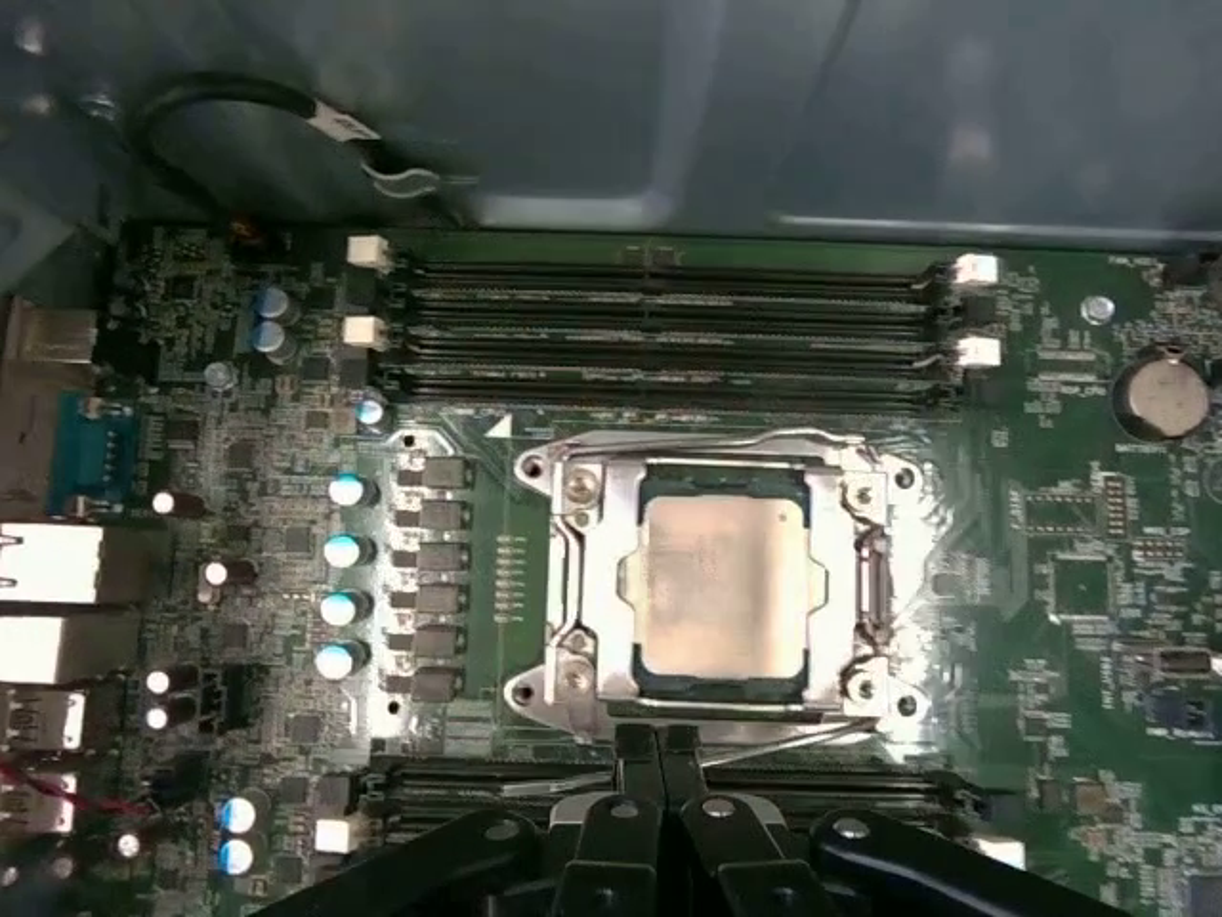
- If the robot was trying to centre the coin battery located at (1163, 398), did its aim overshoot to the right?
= no
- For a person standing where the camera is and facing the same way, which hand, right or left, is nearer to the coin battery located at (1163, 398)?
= right
